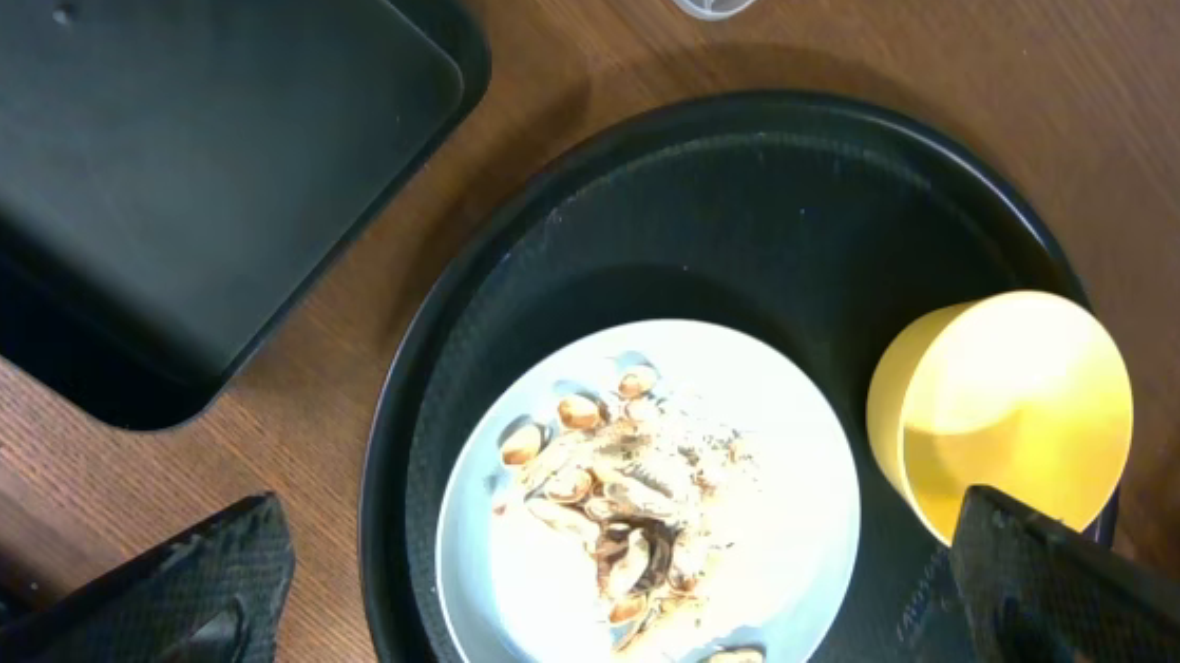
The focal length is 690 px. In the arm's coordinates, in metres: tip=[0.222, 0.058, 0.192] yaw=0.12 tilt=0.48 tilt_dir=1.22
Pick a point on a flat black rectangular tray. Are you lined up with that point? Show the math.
Flat black rectangular tray: pixel (144, 115)
Going straight down, the gripper lands at: (515, 349)
Offset right in the picture ≈ -0.139 m
Offset up in the picture ≈ 0.090 m
Picture right, in the arm's axes = (cos(yaw), sin(yaw)) = (cos(0.12), sin(0.12)) = (0.993, 0.120)
Picture up, in the arm's axes = (-sin(yaw), cos(yaw)) = (-0.120, 0.993)
Move = offset right × picture right + offset up × picture up = -0.139 × (0.993, 0.120) + 0.090 × (-0.120, 0.993) = (-0.149, 0.073) m
Goal = tip + move = (0.222, 0.058) + (-0.149, 0.073) = (0.073, 0.131) m
Length of the move = √((-0.149)² + 0.073²) = 0.166 m
Lined up (within 0.02 m)? 0.166 ≥ 0.02, so no
